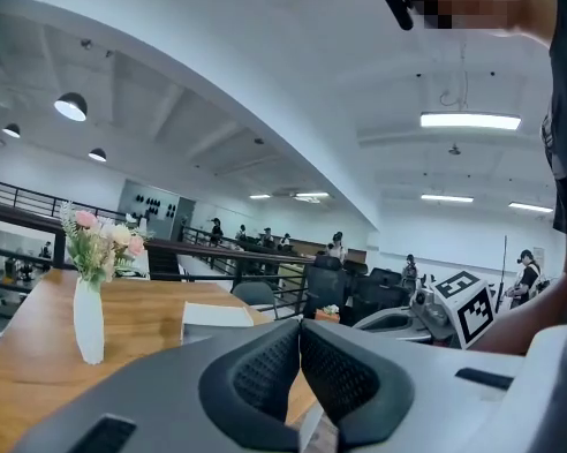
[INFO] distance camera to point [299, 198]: 7.17m.
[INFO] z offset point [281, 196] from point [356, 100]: 4.43m.
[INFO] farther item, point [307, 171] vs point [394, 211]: Point [394, 211].
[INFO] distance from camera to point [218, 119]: 4.09m.
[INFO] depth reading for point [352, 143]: 3.63m.
